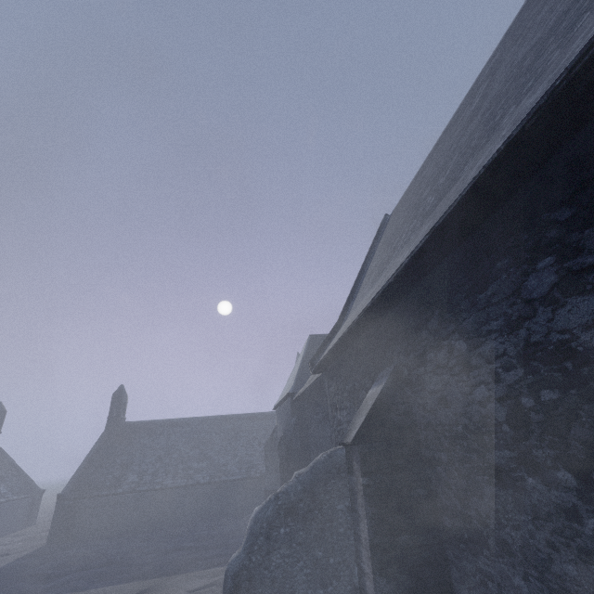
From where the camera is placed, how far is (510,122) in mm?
2893

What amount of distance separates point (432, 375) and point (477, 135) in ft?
13.6

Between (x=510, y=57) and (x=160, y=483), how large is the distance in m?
33.2

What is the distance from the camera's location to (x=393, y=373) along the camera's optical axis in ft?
16.6

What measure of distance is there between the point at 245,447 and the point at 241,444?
69 centimetres

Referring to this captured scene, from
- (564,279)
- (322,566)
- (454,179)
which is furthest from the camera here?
(322,566)

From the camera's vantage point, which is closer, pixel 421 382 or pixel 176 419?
pixel 421 382

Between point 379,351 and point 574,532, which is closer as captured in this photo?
point 574,532

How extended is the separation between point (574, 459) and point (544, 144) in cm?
266

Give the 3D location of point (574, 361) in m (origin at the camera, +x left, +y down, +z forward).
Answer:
(-2.29, 0.53, 2.44)

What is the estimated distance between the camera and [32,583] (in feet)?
48.8

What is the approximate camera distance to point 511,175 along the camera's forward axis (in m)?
2.83

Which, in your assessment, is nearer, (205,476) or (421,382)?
(421,382)

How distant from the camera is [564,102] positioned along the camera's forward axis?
2.19 m

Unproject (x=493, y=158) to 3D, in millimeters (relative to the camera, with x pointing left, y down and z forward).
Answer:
(-1747, -1235, 2643)

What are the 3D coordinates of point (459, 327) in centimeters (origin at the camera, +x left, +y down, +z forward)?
(-204, 38, 371)

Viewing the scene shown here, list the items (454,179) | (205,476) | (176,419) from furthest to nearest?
(176,419)
(205,476)
(454,179)

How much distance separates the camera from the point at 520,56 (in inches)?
192

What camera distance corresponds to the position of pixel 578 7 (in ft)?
11.3

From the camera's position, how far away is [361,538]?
4.20 metres

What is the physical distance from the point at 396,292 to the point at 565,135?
2.75 meters

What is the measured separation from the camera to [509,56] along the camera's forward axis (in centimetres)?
567

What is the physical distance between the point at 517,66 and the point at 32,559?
32.6m
